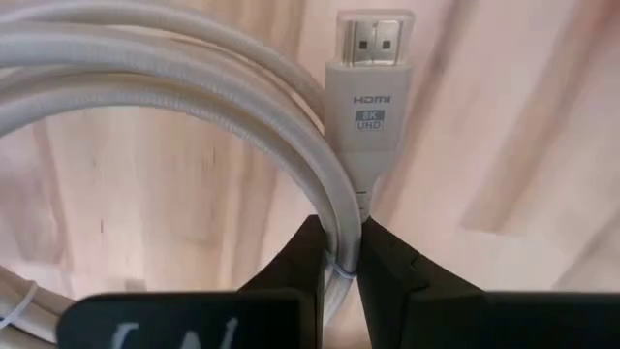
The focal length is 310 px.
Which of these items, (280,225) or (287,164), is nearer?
(287,164)

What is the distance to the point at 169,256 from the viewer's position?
0.195 meters

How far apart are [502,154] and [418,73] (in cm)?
6.9

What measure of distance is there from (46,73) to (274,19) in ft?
0.294

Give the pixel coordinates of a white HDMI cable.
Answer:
(320, 184)

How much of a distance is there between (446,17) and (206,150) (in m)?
0.128

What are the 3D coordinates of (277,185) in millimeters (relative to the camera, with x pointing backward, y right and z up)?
(-173, -19, -4)

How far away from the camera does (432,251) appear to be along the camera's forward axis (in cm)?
20.1

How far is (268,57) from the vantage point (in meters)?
0.079

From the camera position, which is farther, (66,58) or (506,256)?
(506,256)

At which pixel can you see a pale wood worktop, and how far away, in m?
(504, 145), 0.166 m

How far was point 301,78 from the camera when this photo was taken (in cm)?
8.5

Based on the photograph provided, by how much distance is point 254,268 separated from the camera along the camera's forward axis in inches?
7.96

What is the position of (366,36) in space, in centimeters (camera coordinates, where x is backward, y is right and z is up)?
(-7.3, 1.3, 3.3)

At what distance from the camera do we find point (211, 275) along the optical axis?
0.670ft

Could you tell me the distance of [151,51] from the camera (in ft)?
0.205

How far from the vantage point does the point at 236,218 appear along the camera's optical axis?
183mm

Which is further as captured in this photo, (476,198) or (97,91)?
(476,198)
